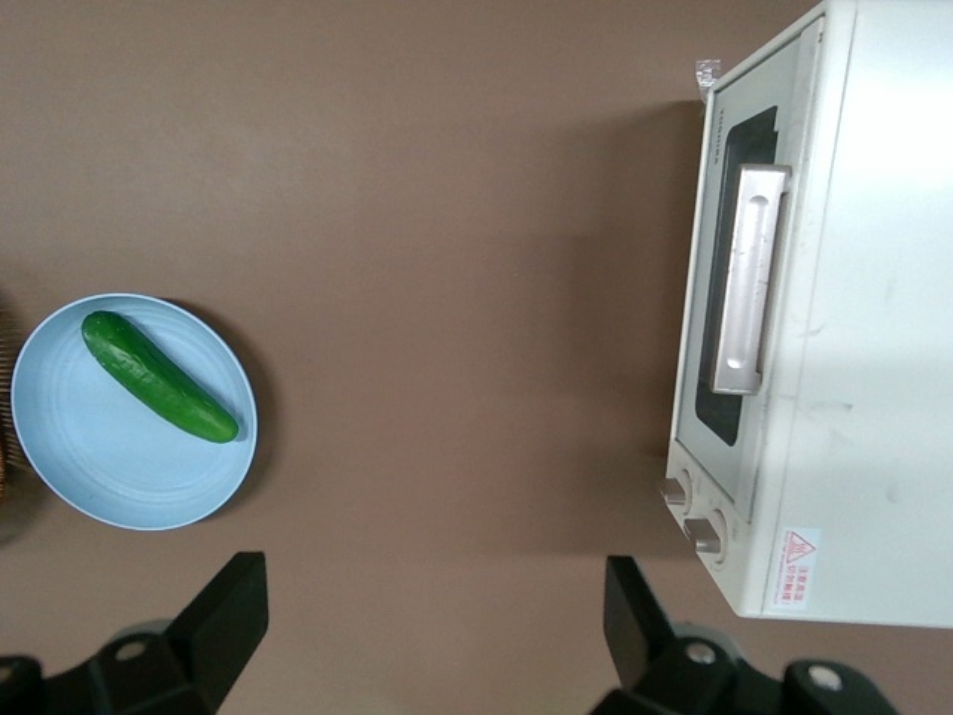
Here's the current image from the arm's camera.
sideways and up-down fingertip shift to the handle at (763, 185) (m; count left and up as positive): -0.165, 0.128
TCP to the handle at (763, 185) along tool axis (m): 0.183
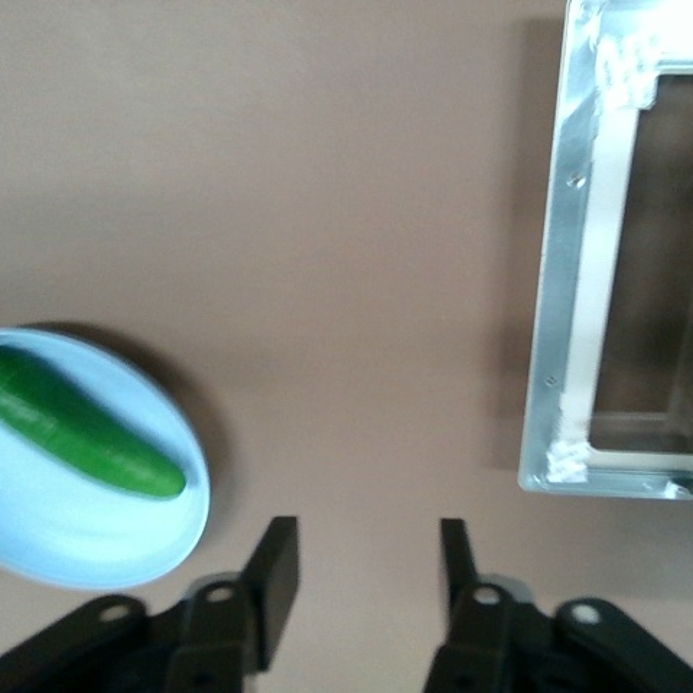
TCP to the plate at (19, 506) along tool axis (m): 0.268
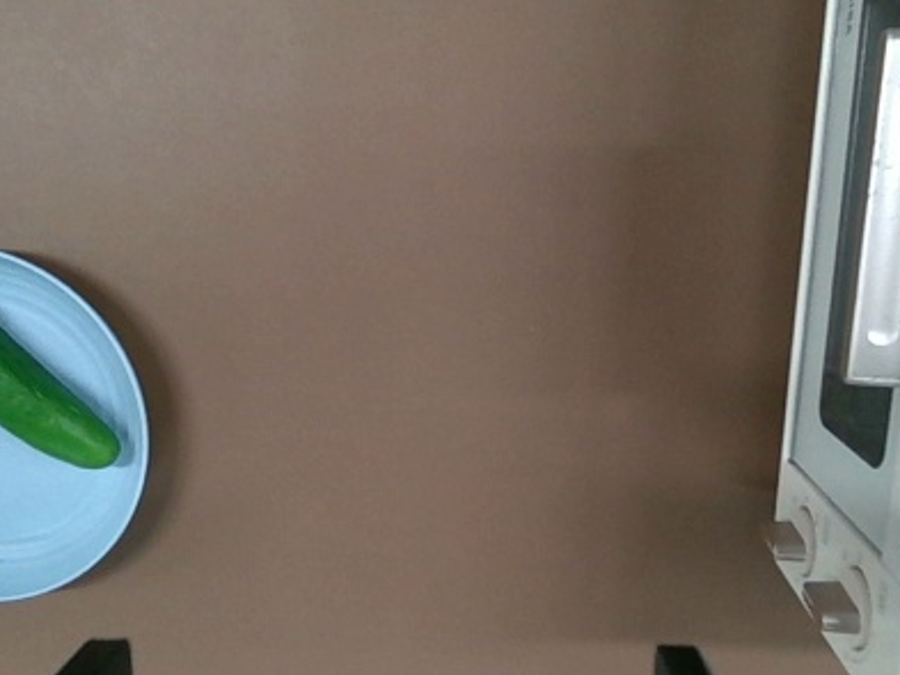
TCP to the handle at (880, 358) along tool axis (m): 0.190
